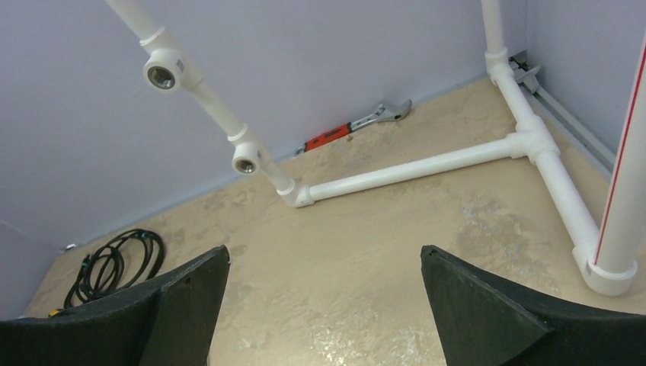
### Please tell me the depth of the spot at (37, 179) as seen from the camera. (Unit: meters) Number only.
0.708

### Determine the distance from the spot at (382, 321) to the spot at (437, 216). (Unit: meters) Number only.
0.154

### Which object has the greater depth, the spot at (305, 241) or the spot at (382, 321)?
spot at (305, 241)

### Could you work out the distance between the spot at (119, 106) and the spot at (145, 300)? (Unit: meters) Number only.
0.648

